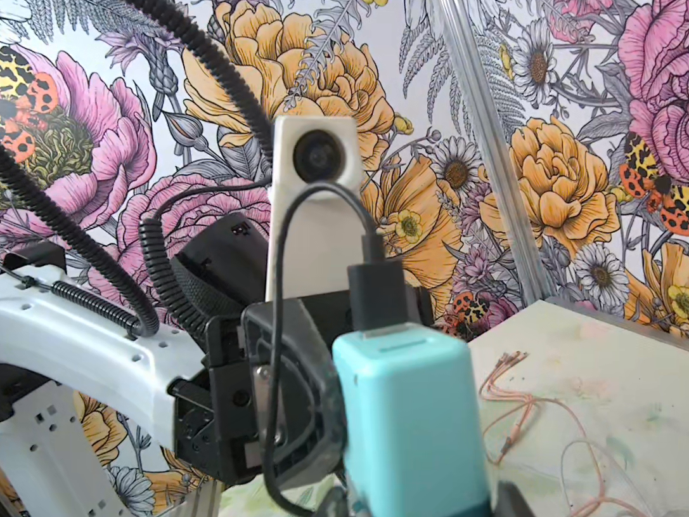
<question>I wonder if point x=499, y=51 is further away from the camera than point x=42, y=412.
a: No b: Yes</question>
<answer>b</answer>
<question>Judging from the image, how far is point x=639, y=500 from point x=499, y=51?
a: 48 inches b: 84 inches c: 27 inches</question>
<answer>c</answer>
<question>Need depth of point x=131, y=143 from the camera.
a: 64 inches b: 30 inches</question>
<answer>b</answer>
<question>Roughly how far is point x=481, y=332 from point x=42, y=412 in the actual scene?
a: 50 inches b: 30 inches</question>
<answer>b</answer>
<question>So how far is point x=364, y=136 from point x=18, y=26?
a: 32 inches b: 21 inches c: 51 inches d: 13 inches</question>
<answer>b</answer>
